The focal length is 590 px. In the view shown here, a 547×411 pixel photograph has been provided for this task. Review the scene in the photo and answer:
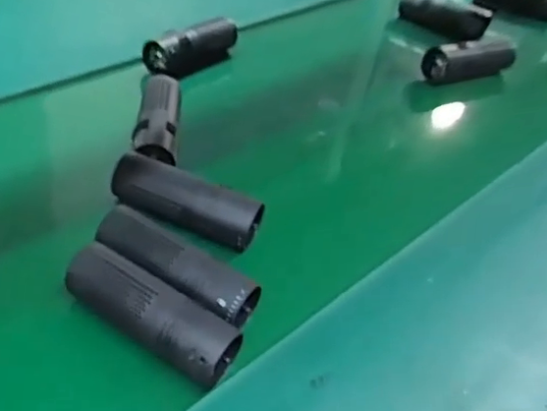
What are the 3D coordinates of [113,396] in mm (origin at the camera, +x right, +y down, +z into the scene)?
(-155, 185, 549)

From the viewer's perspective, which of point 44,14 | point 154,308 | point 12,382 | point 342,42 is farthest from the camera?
point 342,42

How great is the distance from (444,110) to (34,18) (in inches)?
74.06

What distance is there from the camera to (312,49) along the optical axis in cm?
126.8

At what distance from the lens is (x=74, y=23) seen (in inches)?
39.92

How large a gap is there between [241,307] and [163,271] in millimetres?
78

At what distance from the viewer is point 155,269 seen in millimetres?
538

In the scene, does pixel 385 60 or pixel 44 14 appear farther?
pixel 385 60

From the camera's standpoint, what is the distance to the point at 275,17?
3.842 ft

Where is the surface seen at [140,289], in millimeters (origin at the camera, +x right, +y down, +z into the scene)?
(-116, 73, 500)

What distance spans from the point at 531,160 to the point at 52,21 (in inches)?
30.87

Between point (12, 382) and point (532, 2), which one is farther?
point (532, 2)

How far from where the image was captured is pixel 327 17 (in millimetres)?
1239

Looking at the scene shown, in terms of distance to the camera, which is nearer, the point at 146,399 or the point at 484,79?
the point at 146,399

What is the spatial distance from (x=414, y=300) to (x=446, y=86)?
55.1 cm

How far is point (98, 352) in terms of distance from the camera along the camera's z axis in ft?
1.837

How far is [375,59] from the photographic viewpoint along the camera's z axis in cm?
154.0

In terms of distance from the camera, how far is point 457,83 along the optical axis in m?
1.090

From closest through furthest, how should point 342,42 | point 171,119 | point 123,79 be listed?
point 171,119, point 123,79, point 342,42

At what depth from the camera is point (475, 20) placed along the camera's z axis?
1.203m

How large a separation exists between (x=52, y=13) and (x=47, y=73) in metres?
0.177

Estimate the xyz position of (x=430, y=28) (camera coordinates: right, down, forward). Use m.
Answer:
(0.309, -0.357, 1.266)

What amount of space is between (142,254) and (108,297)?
6.6cm
